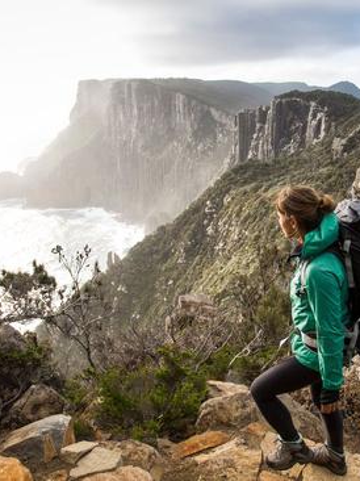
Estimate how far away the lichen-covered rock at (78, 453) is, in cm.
397.6
